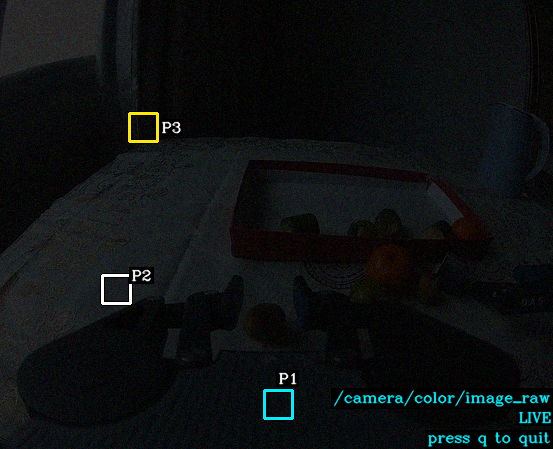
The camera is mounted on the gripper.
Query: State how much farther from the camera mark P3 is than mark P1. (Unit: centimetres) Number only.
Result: 58.7
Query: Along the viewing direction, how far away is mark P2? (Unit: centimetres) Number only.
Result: 19.4
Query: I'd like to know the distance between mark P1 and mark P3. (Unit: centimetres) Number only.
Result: 74.7
